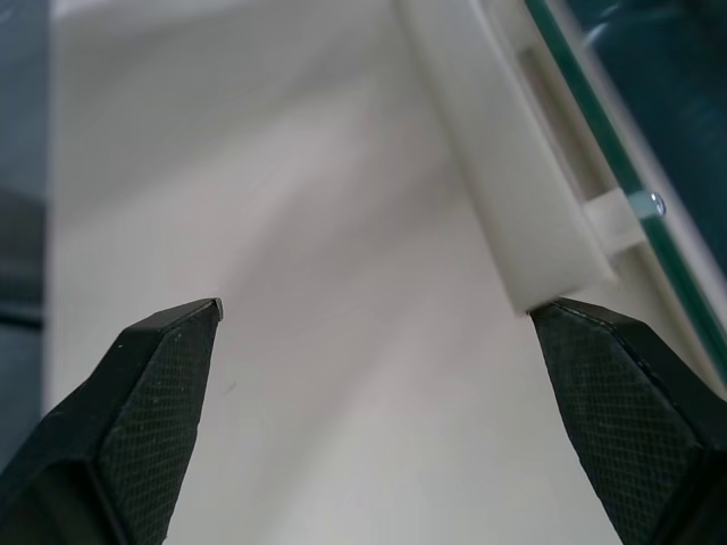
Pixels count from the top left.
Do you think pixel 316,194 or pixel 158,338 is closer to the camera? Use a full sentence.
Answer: Between pixel 158,338 and pixel 316,194, the nearer to the camera turns out to be pixel 158,338.
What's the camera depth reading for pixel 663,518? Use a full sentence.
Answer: The depth of pixel 663,518 is 6.1 cm.
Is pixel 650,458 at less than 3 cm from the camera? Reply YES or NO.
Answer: NO
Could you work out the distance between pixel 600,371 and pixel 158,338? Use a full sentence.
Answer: Measured point to point, pixel 600,371 and pixel 158,338 are 7.3 cm apart.
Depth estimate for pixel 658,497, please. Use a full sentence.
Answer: Pixel 658,497 has a depth from the camera of 6.2 cm.
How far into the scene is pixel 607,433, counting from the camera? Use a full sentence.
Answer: The depth of pixel 607,433 is 7.2 cm.
